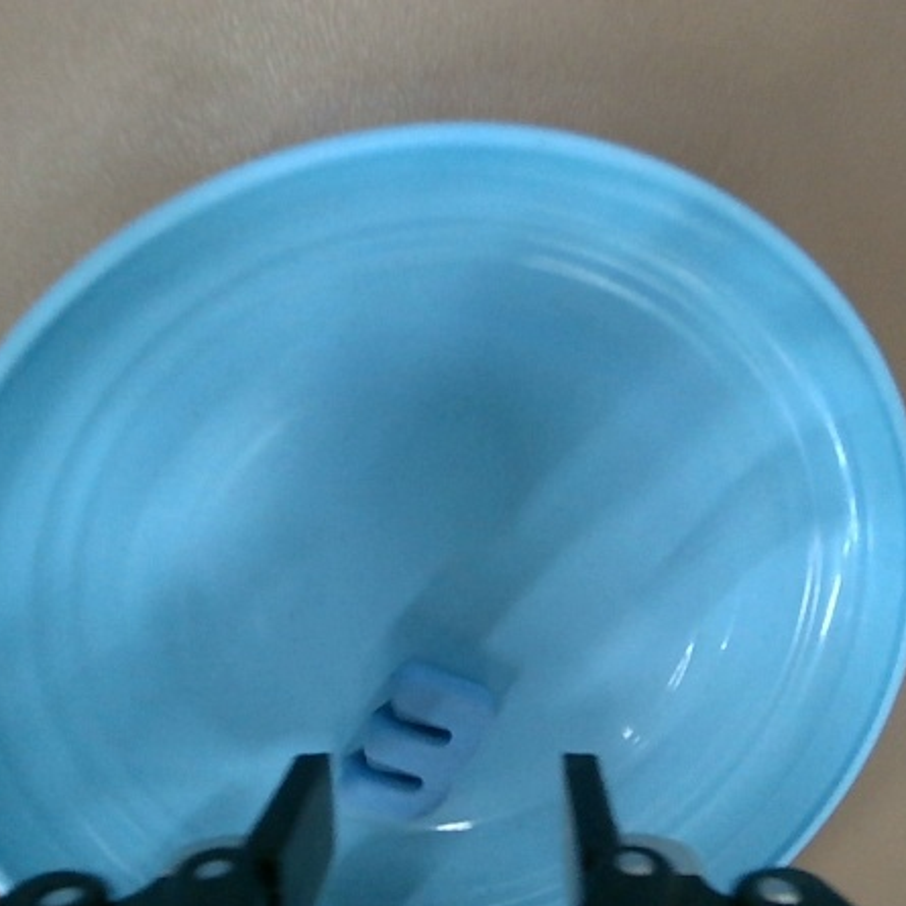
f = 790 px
the blue plate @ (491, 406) offset from gripper (L/R): 1 cm right
the blue plate vertical displacement from TCP boresight, wrist camera: 8 cm up
